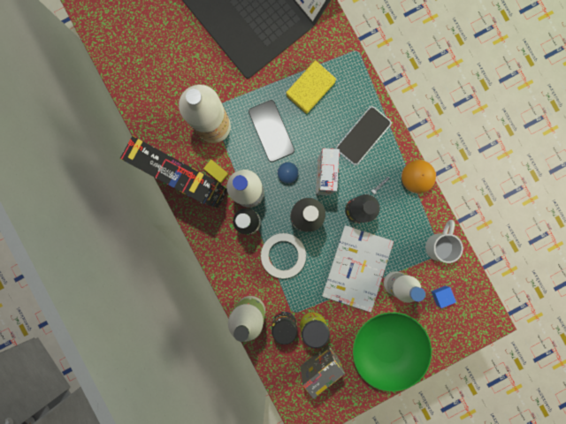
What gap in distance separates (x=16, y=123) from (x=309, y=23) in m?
0.747

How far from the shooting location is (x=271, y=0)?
138.5 cm

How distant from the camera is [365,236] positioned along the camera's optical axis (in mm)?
1369

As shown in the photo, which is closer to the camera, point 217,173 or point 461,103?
point 217,173

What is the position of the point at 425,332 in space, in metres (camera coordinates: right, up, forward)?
(0.348, -0.294, 1.322)

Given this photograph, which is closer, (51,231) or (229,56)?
(51,231)

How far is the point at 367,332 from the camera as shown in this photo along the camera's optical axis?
1.359 m

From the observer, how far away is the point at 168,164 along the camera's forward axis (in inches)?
43.33

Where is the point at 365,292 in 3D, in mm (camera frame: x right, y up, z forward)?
(208, -204, 1365)

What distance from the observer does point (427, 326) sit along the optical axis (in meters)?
1.373

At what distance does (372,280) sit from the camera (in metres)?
1.366

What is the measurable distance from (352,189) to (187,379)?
0.606m

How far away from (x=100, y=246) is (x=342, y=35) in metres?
0.796

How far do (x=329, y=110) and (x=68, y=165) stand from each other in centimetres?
64.2

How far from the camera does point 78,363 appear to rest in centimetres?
78.8

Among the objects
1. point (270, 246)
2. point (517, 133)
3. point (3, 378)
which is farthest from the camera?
point (517, 133)

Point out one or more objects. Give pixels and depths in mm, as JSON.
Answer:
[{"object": "sponge", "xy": [310, 87], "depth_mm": 1354}, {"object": "can", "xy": [314, 330], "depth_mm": 1251}]

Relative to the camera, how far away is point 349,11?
7.603 ft
